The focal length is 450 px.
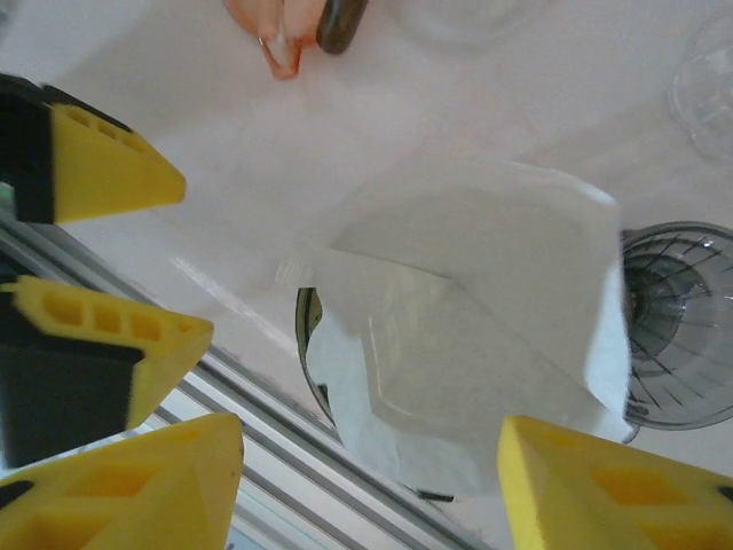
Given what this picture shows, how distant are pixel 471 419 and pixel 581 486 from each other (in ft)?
0.292

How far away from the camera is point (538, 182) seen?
12.5 cm

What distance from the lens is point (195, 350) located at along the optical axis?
156 millimetres

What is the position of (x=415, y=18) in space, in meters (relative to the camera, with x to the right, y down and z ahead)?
(0.034, -0.169, 0.294)

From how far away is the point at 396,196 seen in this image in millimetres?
136

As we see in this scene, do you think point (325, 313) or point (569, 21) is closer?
point (325, 313)

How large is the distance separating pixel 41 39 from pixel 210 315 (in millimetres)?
232

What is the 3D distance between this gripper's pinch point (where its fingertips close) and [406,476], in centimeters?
5.5

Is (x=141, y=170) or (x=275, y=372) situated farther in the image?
(x=275, y=372)

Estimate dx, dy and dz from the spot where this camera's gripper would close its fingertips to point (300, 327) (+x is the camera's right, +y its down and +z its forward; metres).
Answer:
(-0.023, -0.016, 0.057)

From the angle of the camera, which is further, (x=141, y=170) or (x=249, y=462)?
(x=249, y=462)

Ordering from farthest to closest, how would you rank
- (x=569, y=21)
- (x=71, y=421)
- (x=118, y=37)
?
(x=118, y=37) → (x=569, y=21) → (x=71, y=421)

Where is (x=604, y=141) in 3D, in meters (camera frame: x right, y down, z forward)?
(0.156, -0.087, 0.291)

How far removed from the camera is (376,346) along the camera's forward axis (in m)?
0.155

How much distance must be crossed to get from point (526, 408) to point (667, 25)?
0.275 m

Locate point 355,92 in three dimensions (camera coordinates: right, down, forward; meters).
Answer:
(-0.006, -0.124, 0.304)

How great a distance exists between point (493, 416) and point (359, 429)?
0.150ft

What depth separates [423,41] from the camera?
0.296 m

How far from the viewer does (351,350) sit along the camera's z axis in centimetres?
14.7

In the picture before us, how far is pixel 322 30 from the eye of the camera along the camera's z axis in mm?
256

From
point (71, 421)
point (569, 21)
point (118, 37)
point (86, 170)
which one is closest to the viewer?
point (71, 421)

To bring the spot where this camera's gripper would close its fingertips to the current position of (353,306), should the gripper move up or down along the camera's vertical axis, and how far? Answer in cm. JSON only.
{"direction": "up", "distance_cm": 2.3}

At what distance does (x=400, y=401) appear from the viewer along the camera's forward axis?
152mm

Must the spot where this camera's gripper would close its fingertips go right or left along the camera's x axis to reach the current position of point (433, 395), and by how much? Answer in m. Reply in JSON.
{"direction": "right", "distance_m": 0.023}

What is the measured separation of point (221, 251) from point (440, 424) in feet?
0.753

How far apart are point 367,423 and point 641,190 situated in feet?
0.841

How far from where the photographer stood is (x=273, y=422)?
13.37 inches
